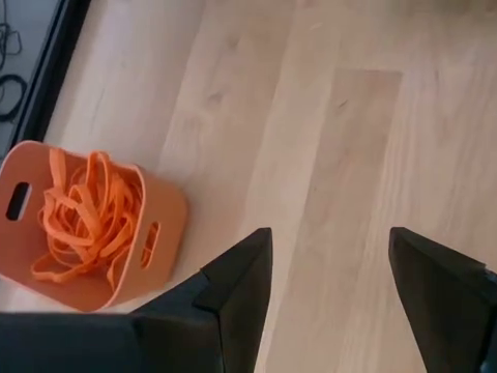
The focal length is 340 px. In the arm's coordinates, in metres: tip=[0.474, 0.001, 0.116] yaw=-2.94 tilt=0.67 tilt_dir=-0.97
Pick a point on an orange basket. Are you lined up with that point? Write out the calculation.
Orange basket: at (12, 234)
Going straight down, the gripper lands at: (369, 262)
Offset right in the picture ≈ -0.283 m
Offset up in the picture ≈ 0.025 m
Picture right, in the arm's axes = (cos(yaw), sin(yaw)) = (cos(-2.94), sin(-2.94)) = (-0.980, -0.200)
Picture up, in the arm's axes = (-sin(yaw), cos(yaw)) = (0.200, -0.980)
Move = offset right × picture right + offset up × picture up = -0.283 × (-0.980, -0.200) + 0.025 × (0.200, -0.980) = (0.282, 0.032) m
Goal = tip + move = (0.474, 0.001) + (0.282, 0.032) = (0.756, 0.033) m
Length of the move = √(0.282² + 0.032²) = 0.284 m
Lined up (within 0.02 m)? 0.284 ≥ 0.02, so no
